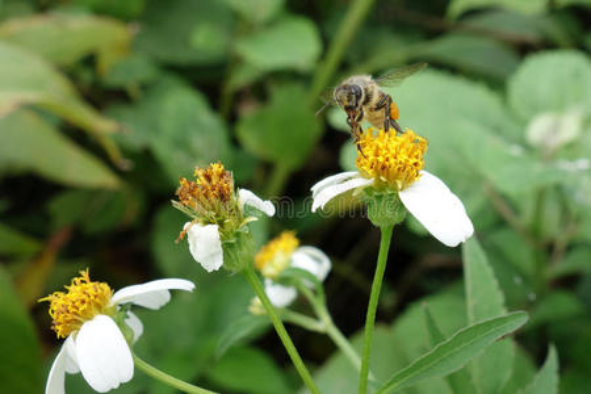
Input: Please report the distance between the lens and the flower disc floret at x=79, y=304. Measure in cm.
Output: about 13.3 cm
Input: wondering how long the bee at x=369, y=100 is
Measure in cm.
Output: about 1.7 cm
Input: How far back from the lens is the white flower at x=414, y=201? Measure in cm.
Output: about 12.8 cm
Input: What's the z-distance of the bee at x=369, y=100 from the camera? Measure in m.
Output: about 0.146 m
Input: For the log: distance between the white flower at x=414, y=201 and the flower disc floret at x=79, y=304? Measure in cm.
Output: about 4.4 cm
